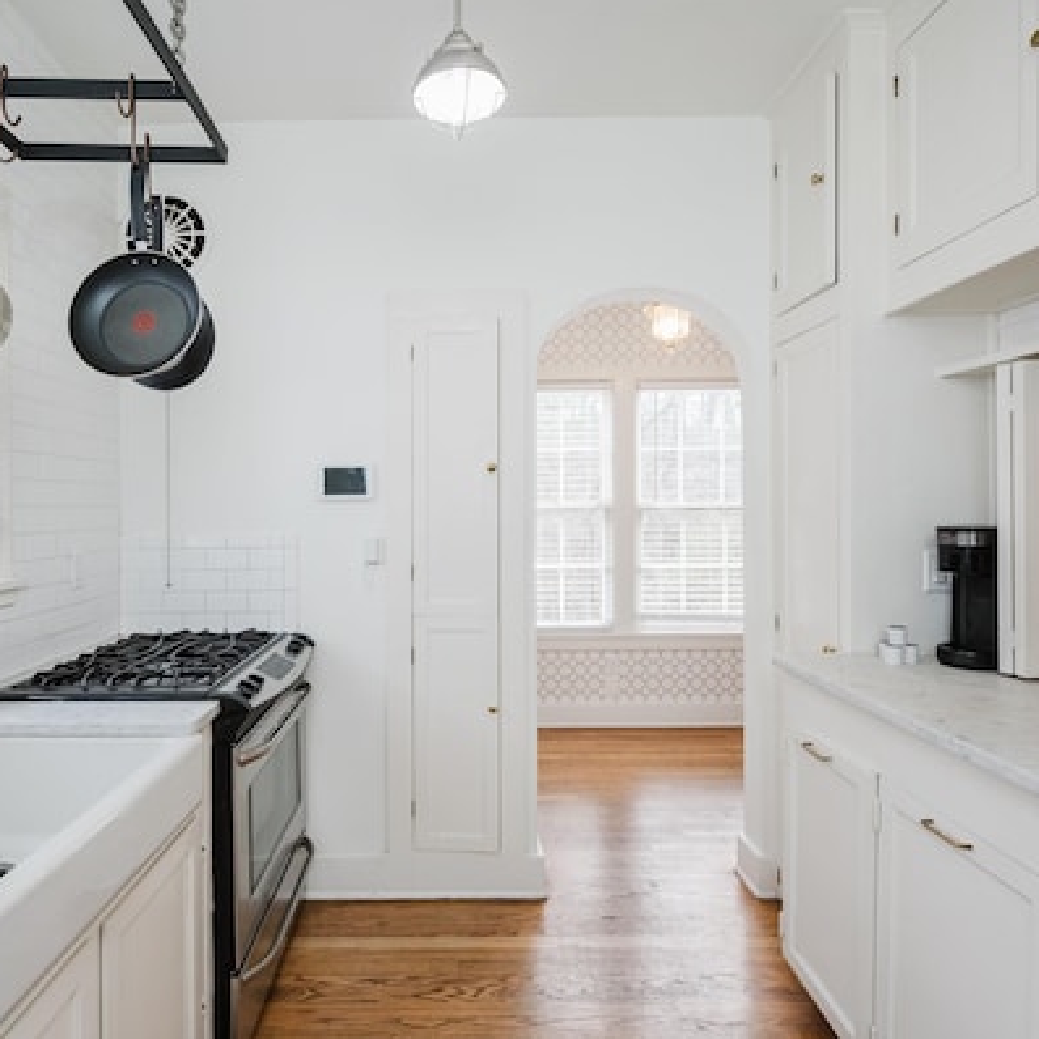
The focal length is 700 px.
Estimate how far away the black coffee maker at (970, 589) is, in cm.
190.7
